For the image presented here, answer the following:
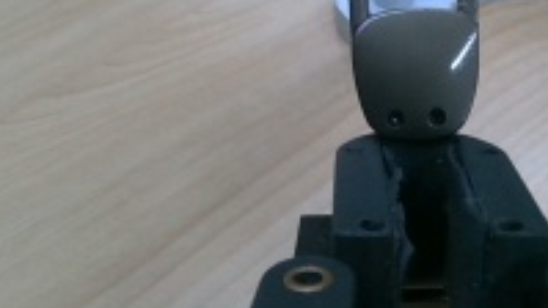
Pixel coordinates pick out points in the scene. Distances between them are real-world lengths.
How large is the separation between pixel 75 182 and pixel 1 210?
3.1cm

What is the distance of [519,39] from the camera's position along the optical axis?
0.28m

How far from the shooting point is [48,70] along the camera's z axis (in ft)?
1.00

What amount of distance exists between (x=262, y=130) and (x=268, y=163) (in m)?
0.02

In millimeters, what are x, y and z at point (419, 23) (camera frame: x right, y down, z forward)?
(27, -24, 108)

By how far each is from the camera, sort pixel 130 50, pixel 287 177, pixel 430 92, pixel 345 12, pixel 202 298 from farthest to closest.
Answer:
pixel 130 50 > pixel 345 12 > pixel 287 177 > pixel 202 298 > pixel 430 92

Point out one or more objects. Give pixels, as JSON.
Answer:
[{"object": "keyring clip", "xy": [414, 28]}]

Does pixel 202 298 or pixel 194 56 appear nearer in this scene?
pixel 202 298

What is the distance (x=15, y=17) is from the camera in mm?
327

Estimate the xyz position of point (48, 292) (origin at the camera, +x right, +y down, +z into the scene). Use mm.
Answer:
(-86, 54, 244)

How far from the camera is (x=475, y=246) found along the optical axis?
0.08 m

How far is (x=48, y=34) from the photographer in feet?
1.04

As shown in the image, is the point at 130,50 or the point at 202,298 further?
the point at 130,50

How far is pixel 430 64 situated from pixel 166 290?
0.530 ft

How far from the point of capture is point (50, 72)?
11.94 inches

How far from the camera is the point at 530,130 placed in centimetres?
25.4

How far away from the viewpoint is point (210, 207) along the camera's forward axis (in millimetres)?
254

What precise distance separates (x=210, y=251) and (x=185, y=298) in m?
0.02
